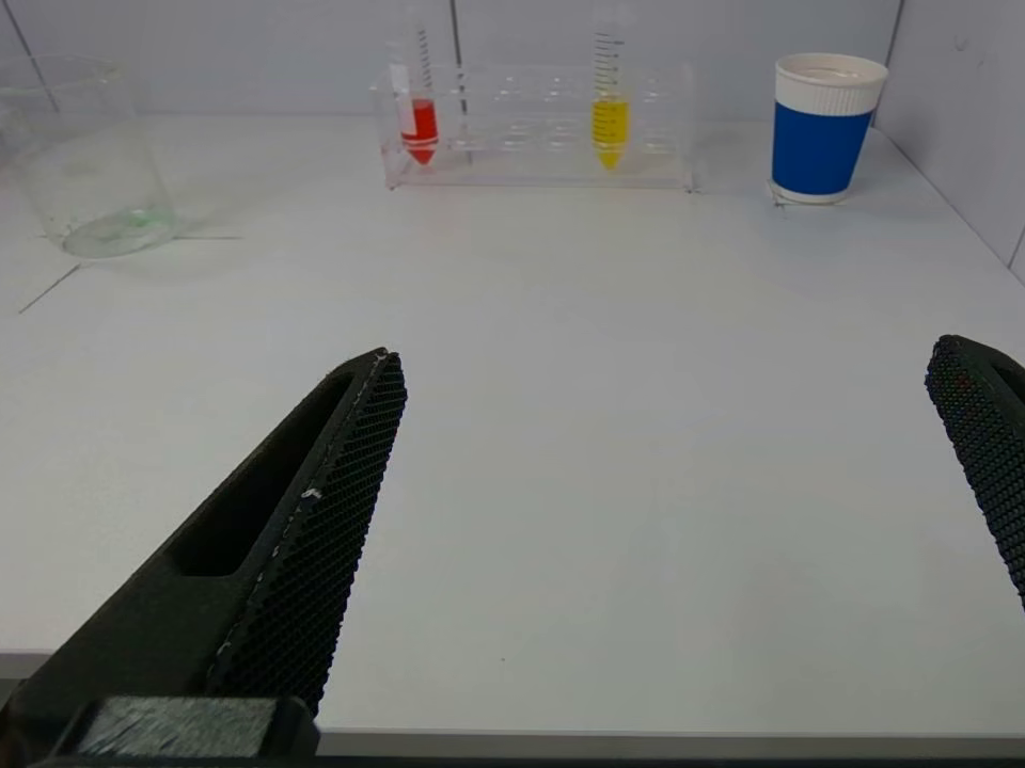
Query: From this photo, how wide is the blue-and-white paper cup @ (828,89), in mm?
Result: Looks like 63 mm.
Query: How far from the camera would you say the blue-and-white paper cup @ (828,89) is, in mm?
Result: About 461 mm from the camera.
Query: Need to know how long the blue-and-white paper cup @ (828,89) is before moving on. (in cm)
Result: Around 11.0 cm, longest side.
